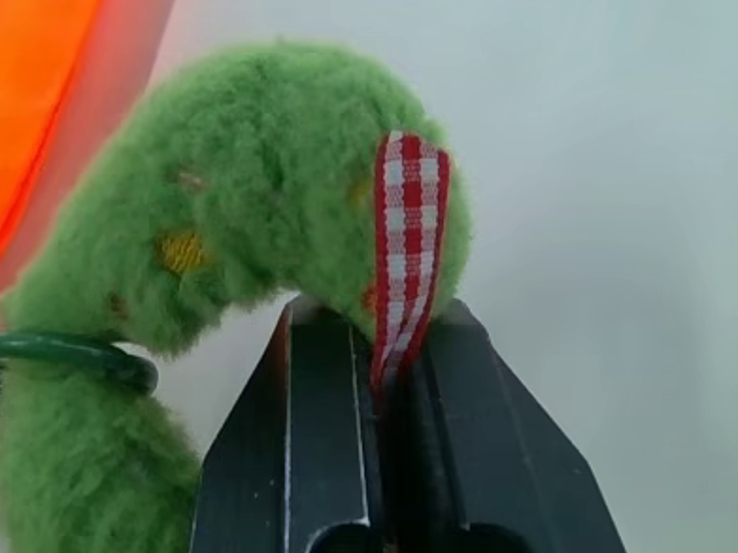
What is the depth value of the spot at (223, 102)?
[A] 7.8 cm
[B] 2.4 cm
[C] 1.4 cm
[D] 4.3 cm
[A] 7.8 cm
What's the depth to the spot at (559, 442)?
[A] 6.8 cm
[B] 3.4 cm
[A] 6.8 cm
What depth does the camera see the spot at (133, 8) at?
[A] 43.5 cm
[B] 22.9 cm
[B] 22.9 cm
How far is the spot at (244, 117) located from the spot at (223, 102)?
0.3 cm
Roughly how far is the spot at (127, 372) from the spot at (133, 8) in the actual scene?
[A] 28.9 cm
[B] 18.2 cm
[B] 18.2 cm
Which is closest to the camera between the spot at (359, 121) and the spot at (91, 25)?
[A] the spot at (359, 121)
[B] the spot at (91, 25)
[A] the spot at (359, 121)
